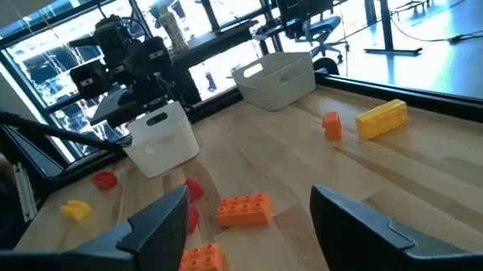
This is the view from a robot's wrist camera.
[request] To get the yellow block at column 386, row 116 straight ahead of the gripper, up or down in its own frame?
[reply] Down.
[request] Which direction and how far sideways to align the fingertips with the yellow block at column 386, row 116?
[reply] 20.9 centimeters right.
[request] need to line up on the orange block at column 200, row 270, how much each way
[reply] 3.7 centimeters left, 15.3 centimeters down.
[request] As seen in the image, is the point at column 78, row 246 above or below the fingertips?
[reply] Below.
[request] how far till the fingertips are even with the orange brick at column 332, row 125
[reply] Roughly 29.7 centimeters.
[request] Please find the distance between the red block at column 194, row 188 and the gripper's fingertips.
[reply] Roughly 31.9 centimeters.
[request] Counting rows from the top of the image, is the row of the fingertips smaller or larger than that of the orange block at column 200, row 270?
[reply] Smaller.
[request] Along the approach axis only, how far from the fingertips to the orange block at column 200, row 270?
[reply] Roughly 11.5 centimeters.
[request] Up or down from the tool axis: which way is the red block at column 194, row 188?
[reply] Down.
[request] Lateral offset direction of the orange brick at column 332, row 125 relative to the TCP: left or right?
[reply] Right.
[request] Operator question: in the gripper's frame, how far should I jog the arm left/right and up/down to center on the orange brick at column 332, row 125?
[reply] 14.8 centimeters right, 5.1 centimeters down.
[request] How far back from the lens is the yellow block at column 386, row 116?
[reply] Roughly 36.7 centimeters.
